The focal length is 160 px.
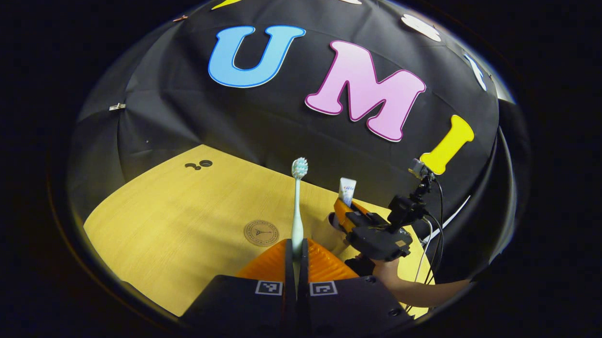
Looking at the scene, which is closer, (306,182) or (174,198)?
(174,198)

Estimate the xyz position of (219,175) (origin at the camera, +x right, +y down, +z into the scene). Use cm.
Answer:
(-30.1, 2.4, 51.3)

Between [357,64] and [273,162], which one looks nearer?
[357,64]

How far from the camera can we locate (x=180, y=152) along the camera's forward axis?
589mm

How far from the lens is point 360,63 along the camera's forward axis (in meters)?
0.350

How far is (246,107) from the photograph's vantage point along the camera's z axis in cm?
49.1

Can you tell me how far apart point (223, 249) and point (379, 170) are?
0.596m

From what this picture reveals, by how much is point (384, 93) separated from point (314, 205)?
506mm

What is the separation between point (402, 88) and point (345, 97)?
216mm

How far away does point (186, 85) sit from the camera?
415mm

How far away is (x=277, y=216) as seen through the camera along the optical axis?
43.1 centimetres

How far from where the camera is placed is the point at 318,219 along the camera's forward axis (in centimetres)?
47.4

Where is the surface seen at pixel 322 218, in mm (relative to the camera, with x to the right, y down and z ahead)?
(71, 185, 482)

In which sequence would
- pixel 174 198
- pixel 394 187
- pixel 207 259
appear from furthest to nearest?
pixel 394 187, pixel 174 198, pixel 207 259

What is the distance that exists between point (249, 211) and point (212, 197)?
12.7 centimetres

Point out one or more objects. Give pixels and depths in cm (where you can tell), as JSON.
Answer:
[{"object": "upright toothbrush", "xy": [297, 203]}, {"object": "desktop", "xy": [183, 213], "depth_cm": 30.2}, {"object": "partly hidden cup", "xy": [323, 230], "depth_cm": 34.6}]

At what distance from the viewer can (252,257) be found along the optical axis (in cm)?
27.6

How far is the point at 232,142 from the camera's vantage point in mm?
609
